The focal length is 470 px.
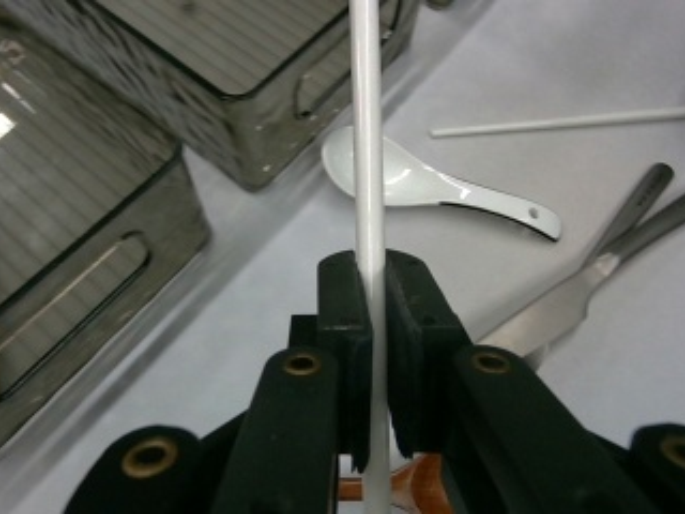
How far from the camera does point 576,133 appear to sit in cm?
28.1

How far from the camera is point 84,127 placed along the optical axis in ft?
0.85

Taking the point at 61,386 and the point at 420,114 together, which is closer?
the point at 61,386

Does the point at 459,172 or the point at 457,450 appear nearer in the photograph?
the point at 457,450

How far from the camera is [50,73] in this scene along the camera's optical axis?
0.27m

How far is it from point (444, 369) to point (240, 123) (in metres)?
0.15

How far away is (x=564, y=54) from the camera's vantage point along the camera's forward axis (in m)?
0.30

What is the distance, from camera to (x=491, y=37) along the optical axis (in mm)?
306

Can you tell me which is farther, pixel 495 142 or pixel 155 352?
pixel 495 142

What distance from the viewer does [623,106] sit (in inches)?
11.48

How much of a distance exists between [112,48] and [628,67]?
0.31 m

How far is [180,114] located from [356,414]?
0.20 metres

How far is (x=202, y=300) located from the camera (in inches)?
9.02

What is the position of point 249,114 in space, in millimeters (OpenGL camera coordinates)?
(-39, 59, -192)

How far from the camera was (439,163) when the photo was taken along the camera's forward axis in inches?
10.53

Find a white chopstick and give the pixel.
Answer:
(367, 118)

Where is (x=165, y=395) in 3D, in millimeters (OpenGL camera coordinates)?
(-82, -64, -211)

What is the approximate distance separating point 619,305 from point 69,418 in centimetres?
27.3
